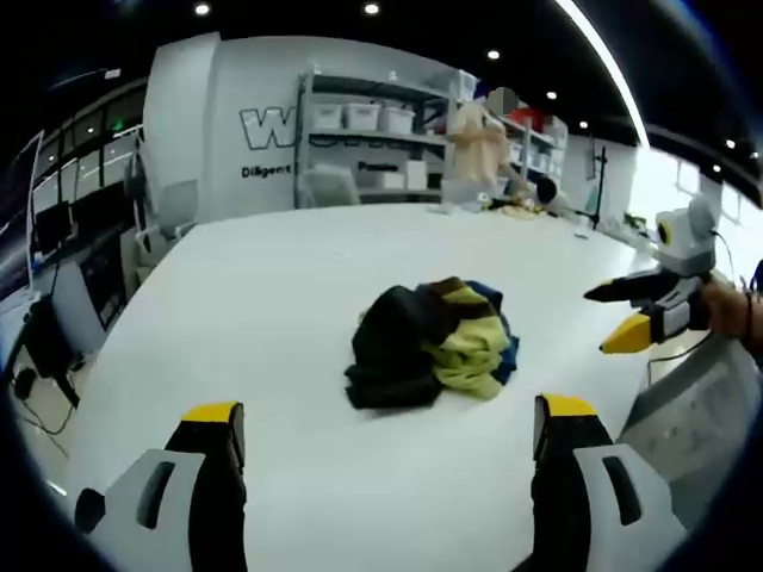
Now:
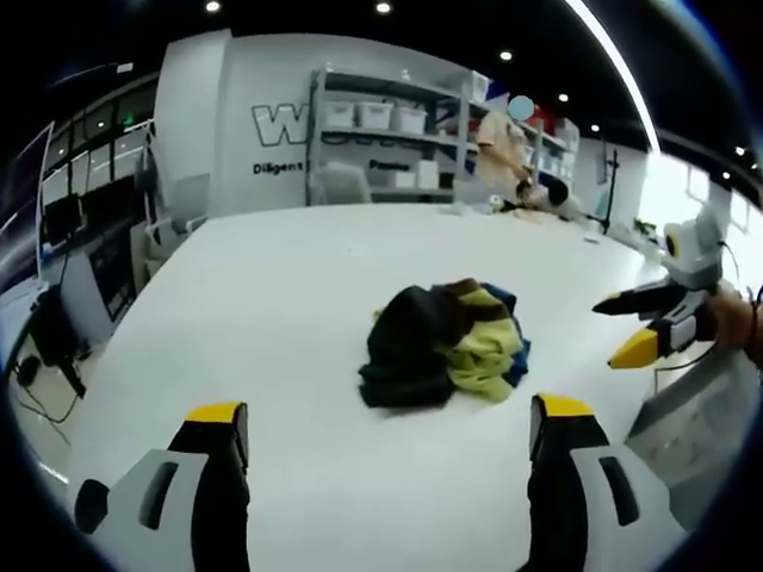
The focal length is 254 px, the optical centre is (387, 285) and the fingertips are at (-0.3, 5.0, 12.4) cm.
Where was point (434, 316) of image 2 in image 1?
[419, 315]
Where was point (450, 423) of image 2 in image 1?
[438, 422]
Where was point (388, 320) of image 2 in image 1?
[373, 321]
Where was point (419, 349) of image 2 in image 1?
[405, 349]
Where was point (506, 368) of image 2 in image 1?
[494, 366]
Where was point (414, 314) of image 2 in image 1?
[399, 314]
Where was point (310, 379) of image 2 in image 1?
[298, 382]
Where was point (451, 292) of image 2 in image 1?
[436, 291]
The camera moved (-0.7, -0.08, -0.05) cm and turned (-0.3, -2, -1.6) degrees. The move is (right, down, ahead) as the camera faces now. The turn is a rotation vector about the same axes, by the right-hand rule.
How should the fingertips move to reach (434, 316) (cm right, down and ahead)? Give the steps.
In image 1: (419, 315)
Lens distortion: small
With the camera's turn undone = (419, 315) rotated by (0.3, 2, 1.6) degrees = (427, 315)
Disparity in x = 427 - 434 = -7 px, too small to triangulate
Estimated depth ≈ 23.0 cm
Right of the camera = (x - centre x) · depth / focal length = (434 - 387) · 23.0 / 254 = 4.3 cm
Down from the camera = (y - centre y) · depth / focal length = (316 - 285) · 23.0 / 254 = 2.8 cm
Offset = (right, down, depth) - fingertips = (4.3, 2.8, 23.0) - (-0.3, 5.0, 12.4) = (4.6, -2.2, 10.6) cm
Would the fingertips close on that exact spot? no
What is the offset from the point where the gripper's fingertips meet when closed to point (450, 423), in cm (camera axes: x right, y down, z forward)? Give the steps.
In image 1: (438, 422)
Lens distortion: too large to triangulate
Estimated depth ≈ 20.1 cm
Right of the camera ≈ 5.7 cm
Down from the camera ≈ 12.5 cm
Offset = (right, down, depth) - fingertips = (5.7, 12.5, 20.1) - (-0.3, 5.0, 12.4) = (6.0, 7.5, 7.7) cm
Would the fingertips close on that exact spot? no
